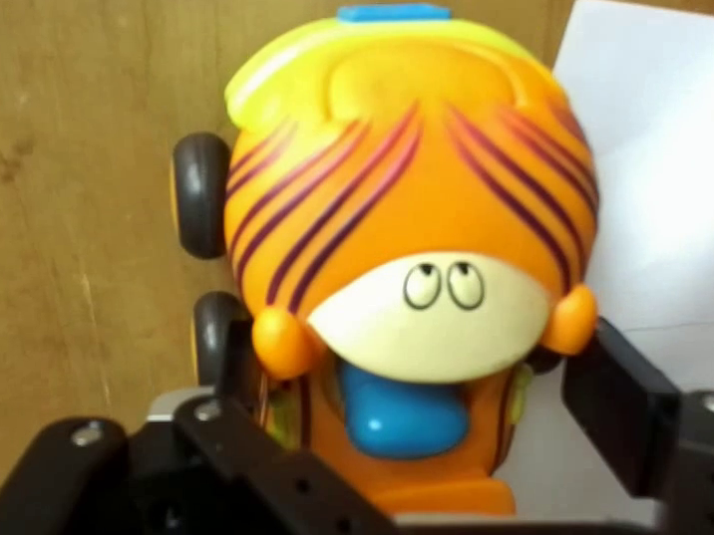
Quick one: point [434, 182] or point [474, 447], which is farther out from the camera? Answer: point [474, 447]
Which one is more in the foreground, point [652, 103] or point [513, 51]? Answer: point [513, 51]
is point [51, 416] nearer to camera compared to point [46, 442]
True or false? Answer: false
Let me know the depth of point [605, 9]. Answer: roughly 18.7 centimeters
